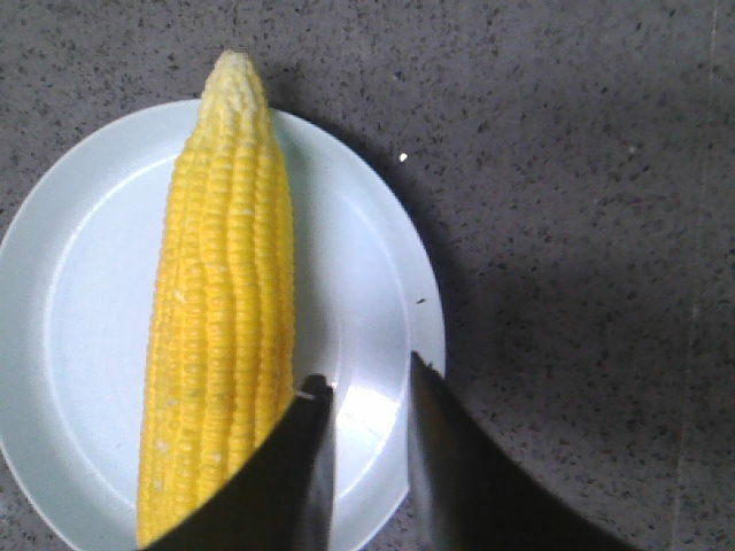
- What's the depth to the plate at 69,288 (mm)? Tell me briefly.
- About 237 mm.
- distance pixel 434,491 and the plate at 69,288
Use mm. Tell me briefly.
- Roughly 199 mm.
- If I'm looking through this camera, how far away is pixel 296,193 (mm)? Answer in a sentence.
- The depth is 221 mm.
